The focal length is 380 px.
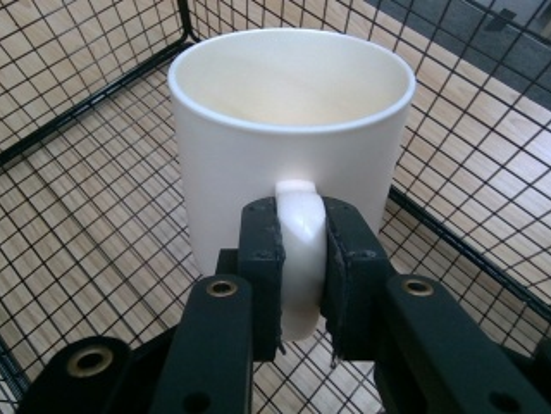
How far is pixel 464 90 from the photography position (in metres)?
0.259

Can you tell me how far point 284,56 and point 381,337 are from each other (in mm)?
125

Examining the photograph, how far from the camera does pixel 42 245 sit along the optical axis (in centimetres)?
20.2

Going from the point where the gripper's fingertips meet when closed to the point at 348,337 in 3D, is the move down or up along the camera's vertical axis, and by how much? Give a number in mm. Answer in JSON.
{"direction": "down", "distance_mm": 20}

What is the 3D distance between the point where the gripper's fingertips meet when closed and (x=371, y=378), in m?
0.104

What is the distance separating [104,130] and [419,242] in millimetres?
202

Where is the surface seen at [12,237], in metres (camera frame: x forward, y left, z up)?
(0.204, 0.147, -0.017)

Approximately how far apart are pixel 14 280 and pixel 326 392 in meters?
0.169

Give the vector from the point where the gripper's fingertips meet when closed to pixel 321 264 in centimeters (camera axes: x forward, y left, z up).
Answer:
(-2.8, -0.4, -0.6)

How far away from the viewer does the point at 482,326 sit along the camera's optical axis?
188 mm

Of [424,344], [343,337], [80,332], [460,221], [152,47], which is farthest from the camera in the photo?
[152,47]

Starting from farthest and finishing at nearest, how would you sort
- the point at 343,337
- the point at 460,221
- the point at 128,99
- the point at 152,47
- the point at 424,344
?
the point at 152,47 → the point at 128,99 → the point at 460,221 → the point at 343,337 → the point at 424,344

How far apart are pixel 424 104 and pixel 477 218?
0.282ft

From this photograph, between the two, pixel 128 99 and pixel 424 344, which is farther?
pixel 128 99

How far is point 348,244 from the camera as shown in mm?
76

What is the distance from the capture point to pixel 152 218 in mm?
211

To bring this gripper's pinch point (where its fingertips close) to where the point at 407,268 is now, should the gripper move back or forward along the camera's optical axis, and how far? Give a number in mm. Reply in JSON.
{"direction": "forward", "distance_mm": 86}

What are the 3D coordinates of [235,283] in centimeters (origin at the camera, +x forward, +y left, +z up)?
(7.0, 0.8, -1.4)

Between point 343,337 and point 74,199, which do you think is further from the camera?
point 74,199

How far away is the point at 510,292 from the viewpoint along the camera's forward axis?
0.640ft

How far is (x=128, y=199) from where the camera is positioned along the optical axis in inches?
8.49

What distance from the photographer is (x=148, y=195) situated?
0.217 metres

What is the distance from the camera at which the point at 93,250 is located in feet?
0.661

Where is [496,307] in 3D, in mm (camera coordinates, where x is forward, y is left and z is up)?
(192, -112, -51)

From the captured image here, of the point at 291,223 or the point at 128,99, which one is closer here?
the point at 291,223

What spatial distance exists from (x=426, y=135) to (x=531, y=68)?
1173mm

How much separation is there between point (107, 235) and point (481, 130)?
23.8 cm
